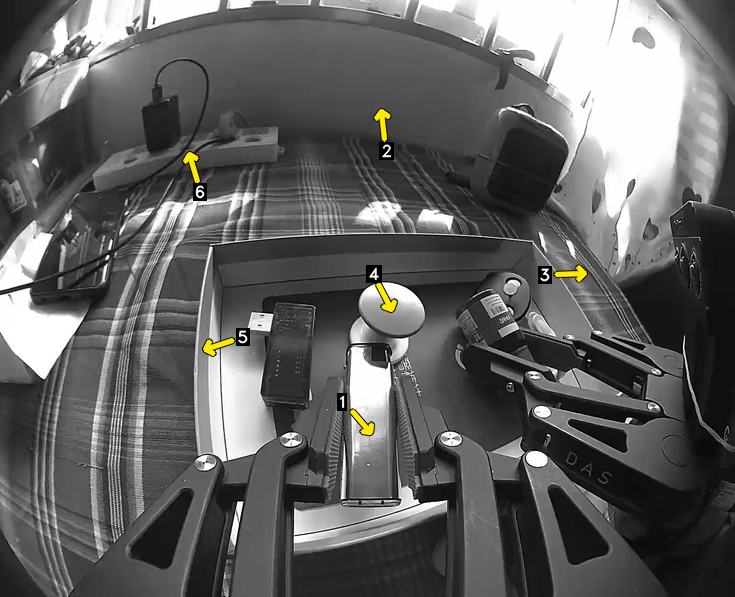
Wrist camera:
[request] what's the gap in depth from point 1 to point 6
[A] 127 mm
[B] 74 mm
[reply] [A]
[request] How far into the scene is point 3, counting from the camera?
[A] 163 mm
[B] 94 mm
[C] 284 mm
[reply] [C]
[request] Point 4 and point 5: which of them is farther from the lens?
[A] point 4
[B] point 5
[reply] [A]
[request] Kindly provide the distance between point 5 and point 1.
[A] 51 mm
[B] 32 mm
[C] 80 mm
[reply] [C]
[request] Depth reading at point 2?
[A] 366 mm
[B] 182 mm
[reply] [A]
